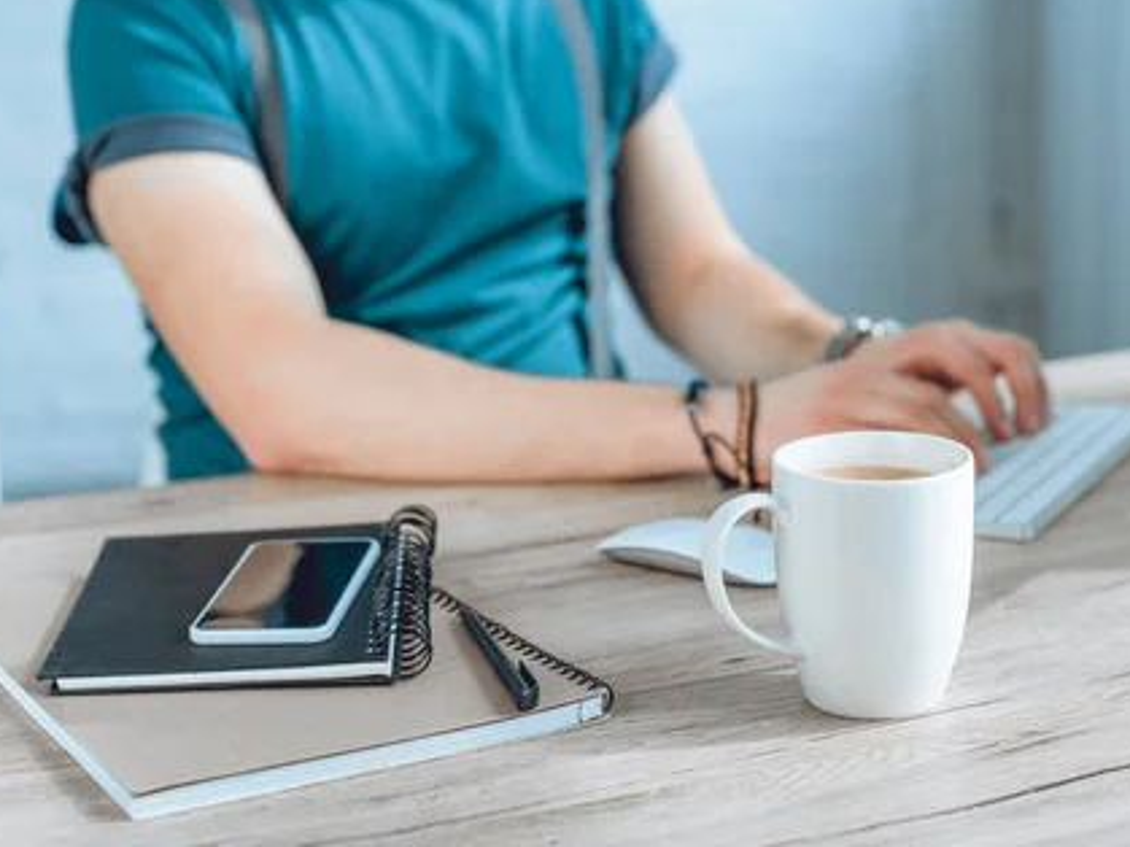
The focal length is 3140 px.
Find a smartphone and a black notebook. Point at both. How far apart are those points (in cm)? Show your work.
Smartphone: pixel (287, 592), depth ≈ 137.1 cm
Black notebook: pixel (184, 583), depth ≈ 140.2 cm
Offset in the image plane ≈ 4.9 cm
Depth offset = 140.2 - 137.1 = 3.1 cm
Distance = √(offset in the image plane² + depth offset²) = √(4.9² + 3.1²) = 5.8 cm
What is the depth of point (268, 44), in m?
1.981
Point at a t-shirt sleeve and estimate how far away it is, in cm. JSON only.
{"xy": [146, 74], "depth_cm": 188.5}
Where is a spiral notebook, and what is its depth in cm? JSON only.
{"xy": [262, 721], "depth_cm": 126.1}
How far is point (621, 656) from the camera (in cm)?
134.9
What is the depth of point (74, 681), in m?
1.298
